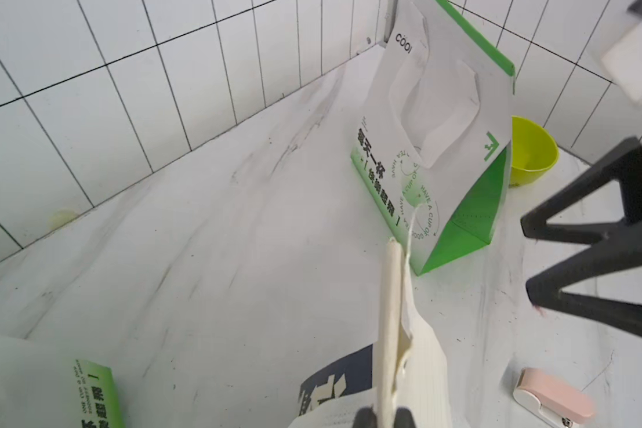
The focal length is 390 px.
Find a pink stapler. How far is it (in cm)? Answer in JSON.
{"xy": [546, 395], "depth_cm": 36.7}
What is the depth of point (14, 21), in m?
0.332
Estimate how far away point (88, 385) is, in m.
0.303
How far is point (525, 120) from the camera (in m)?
0.588
